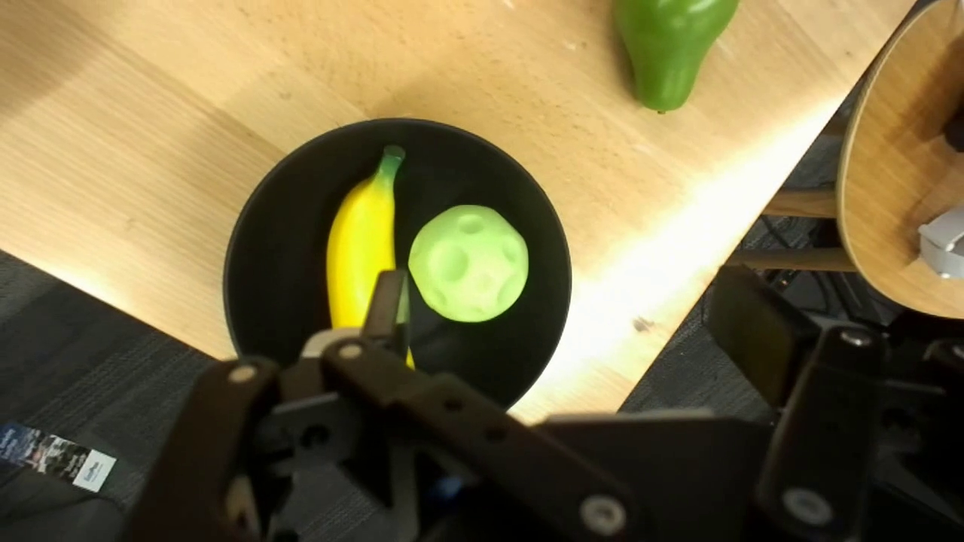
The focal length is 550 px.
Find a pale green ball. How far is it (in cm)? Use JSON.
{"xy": [471, 263], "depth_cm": 28.1}
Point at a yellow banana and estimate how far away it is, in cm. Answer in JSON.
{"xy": [358, 240], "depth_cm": 29.5}
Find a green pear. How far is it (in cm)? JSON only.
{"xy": [673, 44], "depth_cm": 29.9}
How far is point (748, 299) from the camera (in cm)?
14.1
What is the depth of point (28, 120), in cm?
28.2
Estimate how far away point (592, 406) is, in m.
0.392
